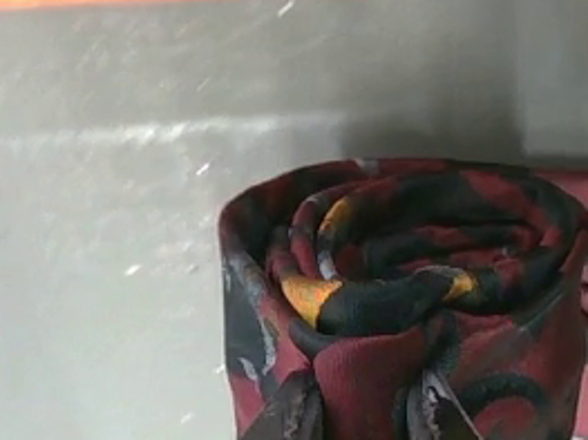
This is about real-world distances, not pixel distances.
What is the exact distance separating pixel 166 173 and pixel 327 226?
0.324ft

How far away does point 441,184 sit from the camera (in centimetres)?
18.4

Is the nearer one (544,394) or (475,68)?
(544,394)

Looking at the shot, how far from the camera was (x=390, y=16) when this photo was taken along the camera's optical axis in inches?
8.70

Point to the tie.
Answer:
(396,295)

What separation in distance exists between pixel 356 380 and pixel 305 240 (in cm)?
4.1

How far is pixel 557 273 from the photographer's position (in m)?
0.157

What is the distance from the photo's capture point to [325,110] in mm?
234

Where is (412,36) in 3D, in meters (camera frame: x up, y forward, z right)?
(0.046, 0.221, 0.030)

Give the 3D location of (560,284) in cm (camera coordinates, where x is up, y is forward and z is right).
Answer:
(-1.2, 15.4, 4.8)

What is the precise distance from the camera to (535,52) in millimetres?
213

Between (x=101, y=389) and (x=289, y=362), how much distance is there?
0.165 meters

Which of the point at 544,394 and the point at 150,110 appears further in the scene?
the point at 150,110

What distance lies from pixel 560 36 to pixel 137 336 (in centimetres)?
15.4

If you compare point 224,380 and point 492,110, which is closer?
point 492,110

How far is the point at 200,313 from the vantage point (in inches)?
10.48

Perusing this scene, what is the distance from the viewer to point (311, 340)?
0.133 metres

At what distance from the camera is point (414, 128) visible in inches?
8.97
